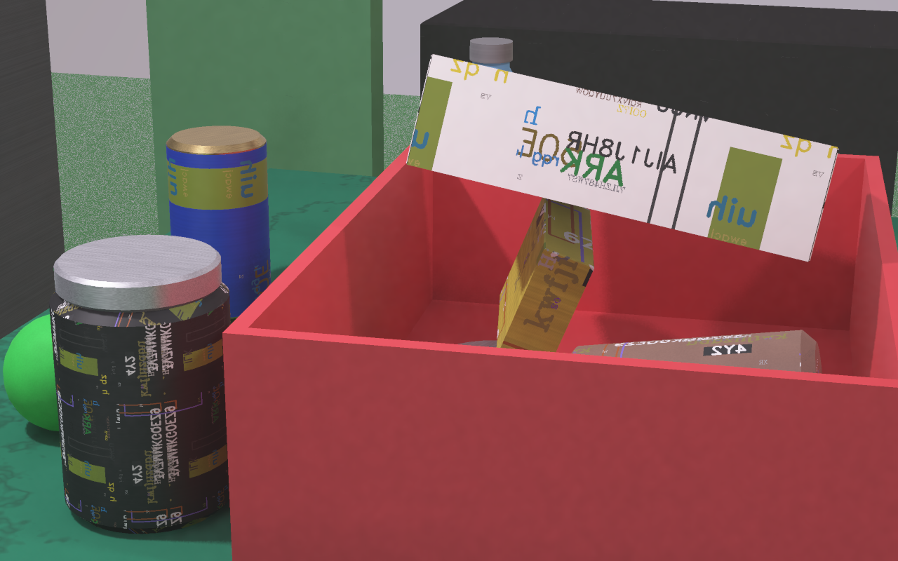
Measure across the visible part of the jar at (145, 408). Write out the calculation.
True span ≈ 14.9 cm
Edge pixels: (134, 235), (154, 532)
Apparent span = √((154 - 134)² + (532 - 235)²) = 298 px
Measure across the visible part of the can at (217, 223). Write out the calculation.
True span ≈ 6.5 cm
Edge pixels: (170, 225), (269, 222)
Apparent span = √((269 - 170)² + (225 - 222)²) = 99 px
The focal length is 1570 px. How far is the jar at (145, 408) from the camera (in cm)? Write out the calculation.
Distance = focal length × true span / apparent span = 1570 × 14.9 / 298 = 78.5 cm
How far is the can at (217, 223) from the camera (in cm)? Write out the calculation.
Distance = focal length × true span / apparent span = 1570 × 6.5 / 99 = 103.1 cm
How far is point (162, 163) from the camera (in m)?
3.054
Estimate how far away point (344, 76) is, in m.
2.895
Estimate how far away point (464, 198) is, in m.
1.067
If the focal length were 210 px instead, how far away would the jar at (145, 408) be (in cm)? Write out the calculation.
Distance = focal length × true span / apparent span = 210 × 14.9 / 298 = 10.5 cm
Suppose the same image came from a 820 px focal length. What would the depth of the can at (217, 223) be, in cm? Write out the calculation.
Distance = focal length × true span / apparent span = 820 × 6.5 / 99 = 53.8 cm
